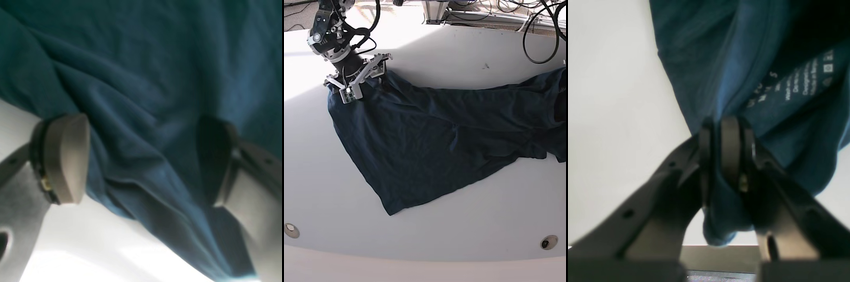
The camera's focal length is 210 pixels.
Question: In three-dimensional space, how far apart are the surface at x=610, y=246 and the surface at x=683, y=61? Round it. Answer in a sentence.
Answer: The vector from the surface at x=610, y=246 to the surface at x=683, y=61 has a length of 12 cm.

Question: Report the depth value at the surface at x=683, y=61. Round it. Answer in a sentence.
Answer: The distance between the camera and the surface at x=683, y=61 comes out to 15 cm.

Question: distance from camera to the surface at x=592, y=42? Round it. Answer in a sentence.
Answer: The depth at the surface at x=592, y=42 is 18 cm.

